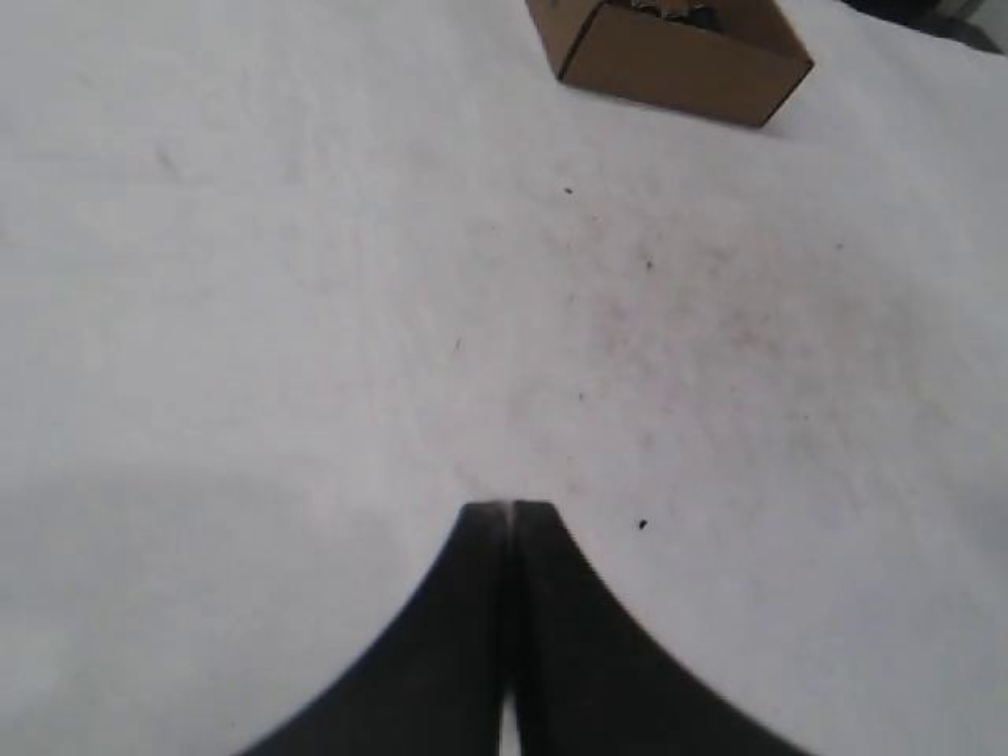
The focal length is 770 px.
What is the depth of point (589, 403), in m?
0.307
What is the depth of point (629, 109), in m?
0.452
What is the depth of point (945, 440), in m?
0.385
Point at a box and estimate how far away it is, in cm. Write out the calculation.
Position in the image: (678, 60)
Edges: (548, 63), (813, 63)
Span in pixels = 813 − 548 = 265 px
True span ≈ 16.2 cm
Depth = focal length × true span ÷ span in pixels = 770 × 16.2 ÷ 265 = 47.1 cm
